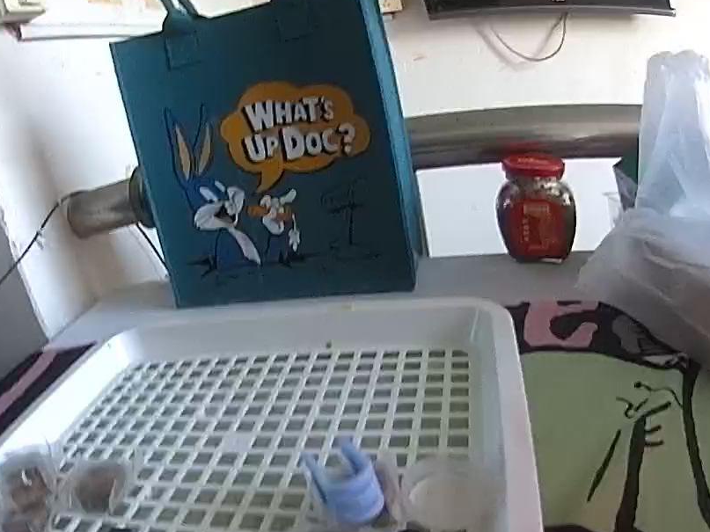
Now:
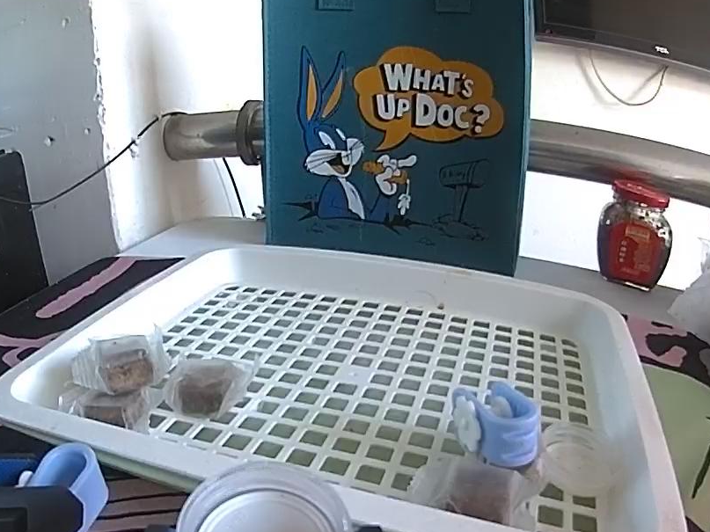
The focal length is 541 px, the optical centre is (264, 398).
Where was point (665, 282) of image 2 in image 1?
[578, 248]
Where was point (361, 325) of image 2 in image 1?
[249, 385]
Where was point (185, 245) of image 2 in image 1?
[103, 324]
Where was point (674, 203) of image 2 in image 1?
[571, 165]
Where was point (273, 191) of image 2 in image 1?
[171, 255]
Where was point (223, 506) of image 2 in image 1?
out of view
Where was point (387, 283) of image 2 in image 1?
[276, 332]
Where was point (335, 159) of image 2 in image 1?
[220, 211]
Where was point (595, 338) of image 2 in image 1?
[480, 345]
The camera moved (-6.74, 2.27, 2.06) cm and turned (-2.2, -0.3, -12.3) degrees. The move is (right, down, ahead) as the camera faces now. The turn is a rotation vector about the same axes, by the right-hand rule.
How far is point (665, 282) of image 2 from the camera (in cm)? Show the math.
Same point in image 1: (578, 248)
Lens distortion: too large to triangulate
Depth ≈ 44.7 cm
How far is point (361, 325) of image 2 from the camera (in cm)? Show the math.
Same point in image 1: (249, 385)
Lens distortion: small
Corrected for the turn = (249, 385) rotated by (2.2, 0.3, 12.3) degrees = (257, 362)
Disparity in x = 257 - 361 = -104 px
Pixels from centre = 257 - 264 = -7 px
Depth = (focal length * move right - pixels from centre * move ahead) / disparity = (541 * (-6.74) - (-7) * 2.06) / (-104) = (-3646.34 - (-14.42)) / (-104) = -3631.92 / (-104) = 34.9 cm
